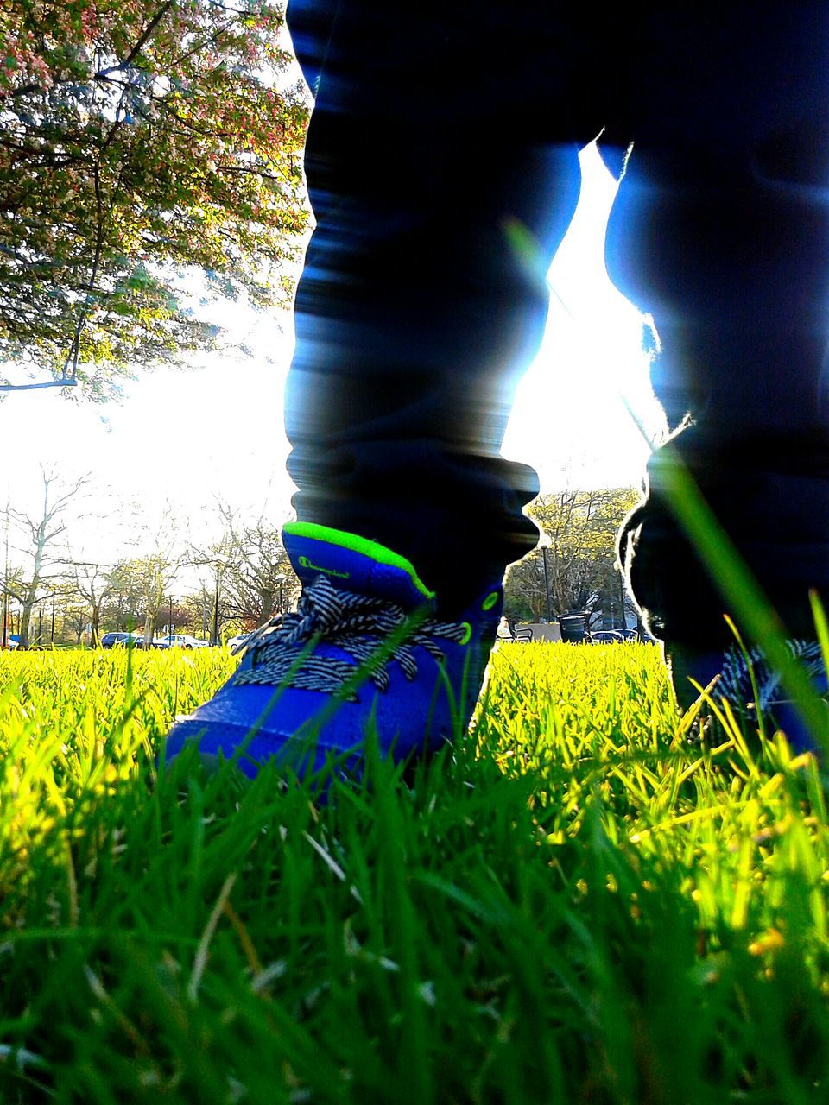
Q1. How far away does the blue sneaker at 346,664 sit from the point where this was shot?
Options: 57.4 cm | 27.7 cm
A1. 57.4 cm

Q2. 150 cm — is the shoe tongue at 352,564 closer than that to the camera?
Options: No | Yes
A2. Yes

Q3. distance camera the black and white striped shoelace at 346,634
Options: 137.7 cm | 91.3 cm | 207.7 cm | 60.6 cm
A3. 60.6 cm

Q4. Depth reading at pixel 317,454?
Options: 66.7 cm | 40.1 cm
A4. 66.7 cm

